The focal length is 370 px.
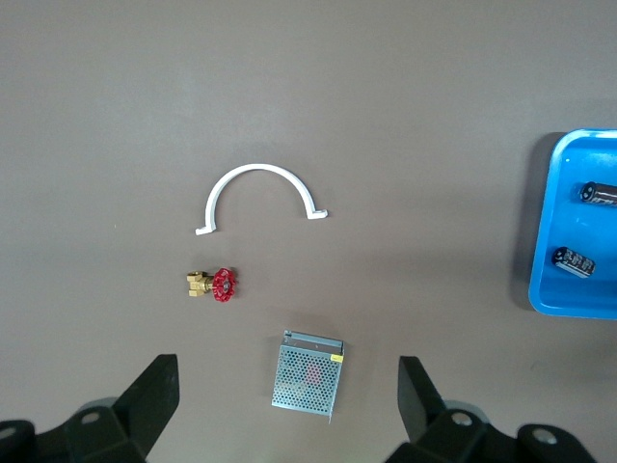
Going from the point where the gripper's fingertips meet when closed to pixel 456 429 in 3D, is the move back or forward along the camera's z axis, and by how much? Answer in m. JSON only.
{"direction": "back", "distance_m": 0.064}

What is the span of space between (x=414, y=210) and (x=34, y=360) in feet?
2.305

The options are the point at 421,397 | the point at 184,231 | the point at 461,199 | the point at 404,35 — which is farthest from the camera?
the point at 184,231

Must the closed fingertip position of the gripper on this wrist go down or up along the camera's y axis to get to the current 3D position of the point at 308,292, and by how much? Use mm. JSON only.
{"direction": "down", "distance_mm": 28}

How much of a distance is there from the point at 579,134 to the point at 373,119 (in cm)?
27.0

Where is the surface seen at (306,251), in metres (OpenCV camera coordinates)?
(-0.009, 0.024, 0.581)

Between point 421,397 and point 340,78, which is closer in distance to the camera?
point 421,397

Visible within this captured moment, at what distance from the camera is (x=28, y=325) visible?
64.5 cm

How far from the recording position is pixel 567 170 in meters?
0.523

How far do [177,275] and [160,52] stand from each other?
1.105 feet

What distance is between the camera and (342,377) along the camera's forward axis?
0.620 metres

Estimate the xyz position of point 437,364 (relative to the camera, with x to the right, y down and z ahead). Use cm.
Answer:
(20.3, 20.8, 60.3)

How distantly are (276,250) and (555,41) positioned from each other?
483 mm

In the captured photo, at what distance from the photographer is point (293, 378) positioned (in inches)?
23.37

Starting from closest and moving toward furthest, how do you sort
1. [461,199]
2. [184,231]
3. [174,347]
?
[461,199] → [184,231] → [174,347]

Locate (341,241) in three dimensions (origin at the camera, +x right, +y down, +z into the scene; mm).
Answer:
(46, 9, 574)

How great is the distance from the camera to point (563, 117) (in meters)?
0.514

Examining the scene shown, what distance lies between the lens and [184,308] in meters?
0.617

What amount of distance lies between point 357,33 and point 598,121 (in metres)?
0.354

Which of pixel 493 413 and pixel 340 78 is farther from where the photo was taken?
pixel 493 413

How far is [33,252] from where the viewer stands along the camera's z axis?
616 millimetres

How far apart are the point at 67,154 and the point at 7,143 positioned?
97mm

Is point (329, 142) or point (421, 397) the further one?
point (329, 142)

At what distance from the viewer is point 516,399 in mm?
604

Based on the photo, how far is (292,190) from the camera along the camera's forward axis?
1.847ft

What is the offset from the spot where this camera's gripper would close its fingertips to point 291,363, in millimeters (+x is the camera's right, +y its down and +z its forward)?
(-21, 137, 420)

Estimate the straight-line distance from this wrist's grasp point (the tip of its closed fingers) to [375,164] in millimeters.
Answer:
429
